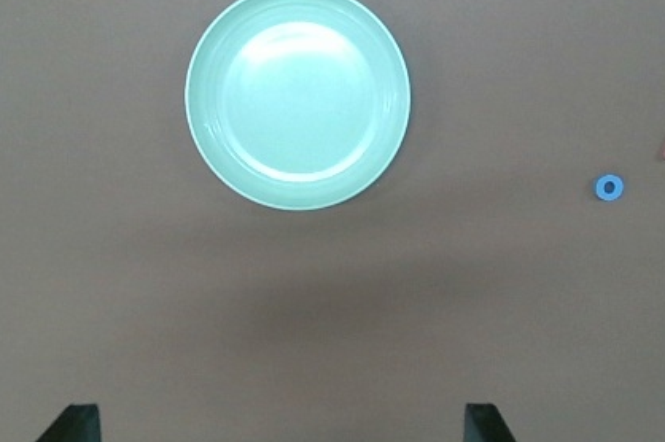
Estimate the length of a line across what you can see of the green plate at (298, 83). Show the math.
Physical size: about 19.7 cm
Opposite edges: (185, 96), (409, 96)
Size in the image = 409 - 185 = 224 px
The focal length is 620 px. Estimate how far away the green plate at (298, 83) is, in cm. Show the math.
Depth = focal length * physical size / size in the image = 620 * 19.7 / 224 = 54.5 cm
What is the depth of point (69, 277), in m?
0.599
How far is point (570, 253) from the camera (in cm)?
58.5
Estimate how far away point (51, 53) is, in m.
0.562
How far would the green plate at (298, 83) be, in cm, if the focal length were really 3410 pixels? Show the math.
Depth = focal length * physical size / size in the image = 3410 * 19.7 / 224 = 299.9 cm
